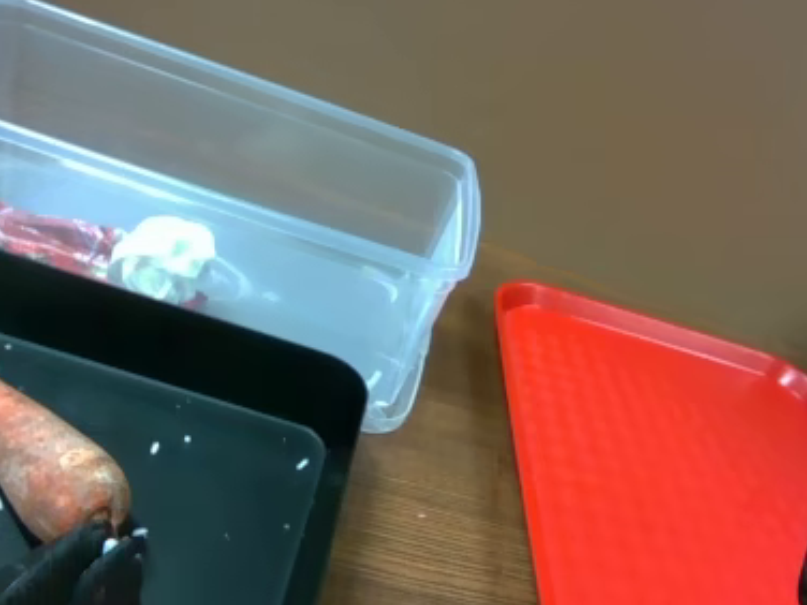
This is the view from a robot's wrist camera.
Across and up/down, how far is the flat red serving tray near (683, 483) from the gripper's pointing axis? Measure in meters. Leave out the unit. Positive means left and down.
[-0.132, +0.210]
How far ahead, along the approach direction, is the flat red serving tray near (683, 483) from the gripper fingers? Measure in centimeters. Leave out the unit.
26.6
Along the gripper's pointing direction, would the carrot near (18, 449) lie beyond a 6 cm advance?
Yep.
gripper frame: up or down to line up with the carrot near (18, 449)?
down
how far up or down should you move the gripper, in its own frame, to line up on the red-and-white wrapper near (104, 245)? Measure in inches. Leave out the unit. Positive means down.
+1.8
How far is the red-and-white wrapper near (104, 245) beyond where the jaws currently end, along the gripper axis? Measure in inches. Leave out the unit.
9.4
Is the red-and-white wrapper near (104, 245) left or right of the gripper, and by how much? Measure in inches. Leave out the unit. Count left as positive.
+6.8
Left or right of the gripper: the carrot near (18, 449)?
left
